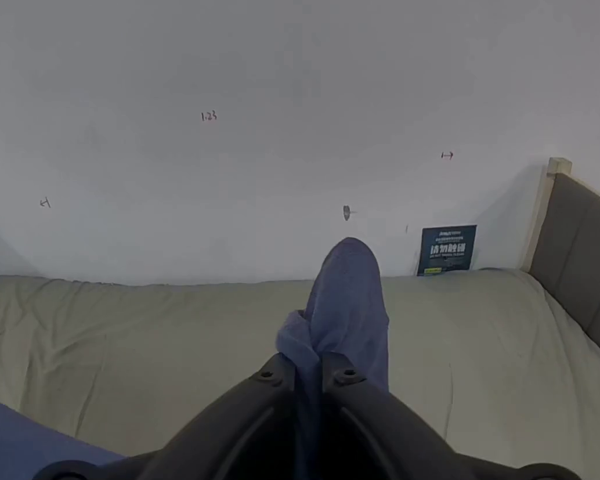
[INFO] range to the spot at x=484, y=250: 0.93 meters.
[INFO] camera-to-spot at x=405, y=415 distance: 0.07 meters.
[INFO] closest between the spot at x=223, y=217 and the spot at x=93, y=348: The spot at x=93, y=348.
